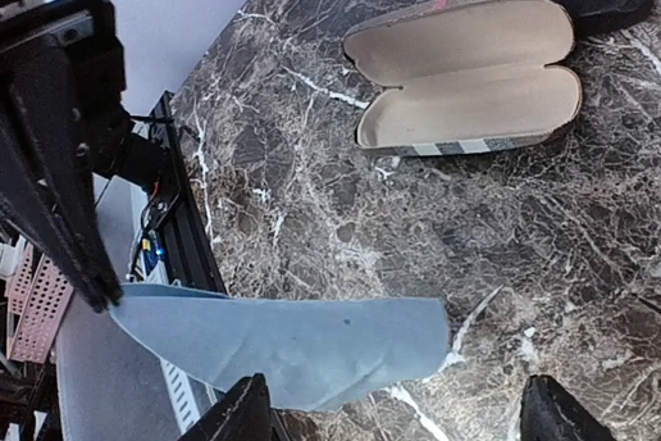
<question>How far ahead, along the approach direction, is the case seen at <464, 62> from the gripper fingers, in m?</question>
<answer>That'd be 0.224 meters.</answer>
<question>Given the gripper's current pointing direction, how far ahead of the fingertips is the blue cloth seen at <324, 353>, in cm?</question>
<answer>Around 4.8 centimeters to go.</answer>
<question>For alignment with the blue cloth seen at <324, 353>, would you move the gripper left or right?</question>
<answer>Left for the blue cloth seen at <324, 353>.</answer>
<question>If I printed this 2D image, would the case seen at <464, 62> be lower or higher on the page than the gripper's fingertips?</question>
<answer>The case seen at <464, 62> is higher in the 2D image.</answer>
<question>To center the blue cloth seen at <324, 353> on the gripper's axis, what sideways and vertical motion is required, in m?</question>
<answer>Move 0.026 meters left and 0.037 meters down.</answer>
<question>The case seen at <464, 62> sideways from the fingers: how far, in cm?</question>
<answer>Best guess: 4.5 centimeters right.</answer>
